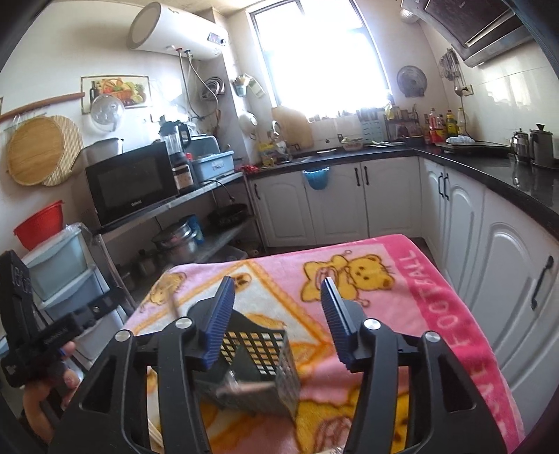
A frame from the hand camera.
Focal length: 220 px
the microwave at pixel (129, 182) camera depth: 71.2 centimetres
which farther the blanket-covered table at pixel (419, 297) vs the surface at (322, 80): the surface at (322, 80)
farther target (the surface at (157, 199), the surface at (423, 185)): the surface at (423, 185)
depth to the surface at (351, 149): 154.9 centimetres
